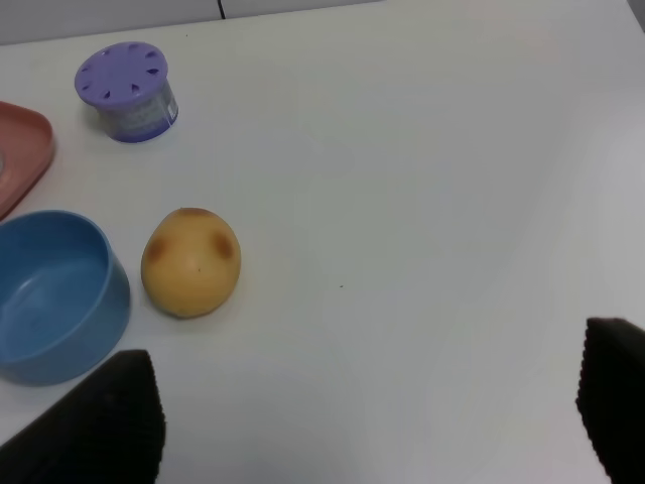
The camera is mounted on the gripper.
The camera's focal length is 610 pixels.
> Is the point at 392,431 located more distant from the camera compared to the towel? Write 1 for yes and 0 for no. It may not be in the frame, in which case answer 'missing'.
missing
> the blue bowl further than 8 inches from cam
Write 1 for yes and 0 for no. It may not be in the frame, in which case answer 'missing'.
1
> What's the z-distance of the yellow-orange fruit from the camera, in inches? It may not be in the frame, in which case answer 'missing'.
15.1
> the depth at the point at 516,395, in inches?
14.7
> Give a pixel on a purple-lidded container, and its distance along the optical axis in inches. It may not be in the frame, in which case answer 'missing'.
126,90, 19.4 inches
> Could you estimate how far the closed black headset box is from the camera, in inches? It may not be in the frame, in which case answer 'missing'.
missing
